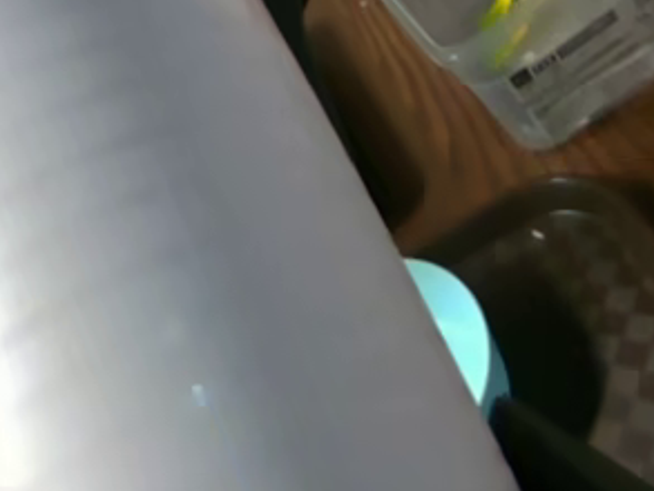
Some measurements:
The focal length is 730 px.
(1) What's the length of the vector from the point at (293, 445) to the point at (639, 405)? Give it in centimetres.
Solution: ~29.1 cm
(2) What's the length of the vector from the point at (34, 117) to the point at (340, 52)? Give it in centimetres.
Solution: ~55.0 cm
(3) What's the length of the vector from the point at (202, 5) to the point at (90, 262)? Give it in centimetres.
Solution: ~3.7 cm
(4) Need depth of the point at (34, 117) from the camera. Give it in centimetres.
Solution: ~7.8 cm
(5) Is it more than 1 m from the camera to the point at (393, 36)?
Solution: no
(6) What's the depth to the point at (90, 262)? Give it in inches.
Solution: ~2.9 in
